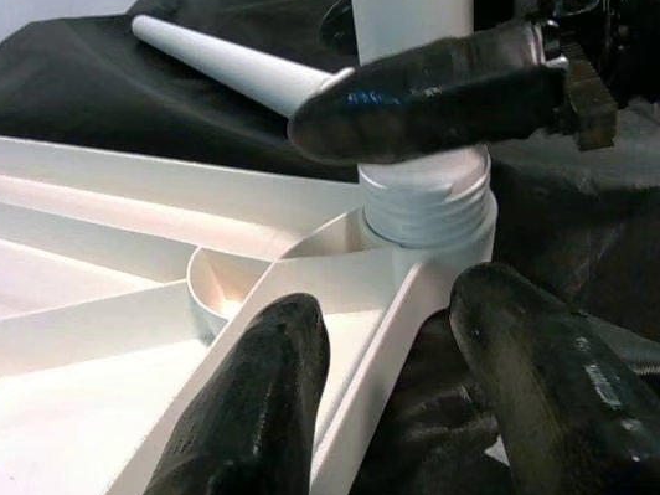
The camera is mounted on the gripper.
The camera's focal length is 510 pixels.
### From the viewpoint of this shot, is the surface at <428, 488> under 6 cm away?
No.

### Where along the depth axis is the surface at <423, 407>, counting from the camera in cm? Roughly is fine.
Approximately 16 cm.

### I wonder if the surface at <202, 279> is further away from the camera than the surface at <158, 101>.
No.

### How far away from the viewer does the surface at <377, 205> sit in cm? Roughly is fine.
Approximately 17 cm.

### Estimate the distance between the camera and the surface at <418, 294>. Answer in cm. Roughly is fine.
Approximately 17 cm.

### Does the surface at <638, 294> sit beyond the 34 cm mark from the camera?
No.

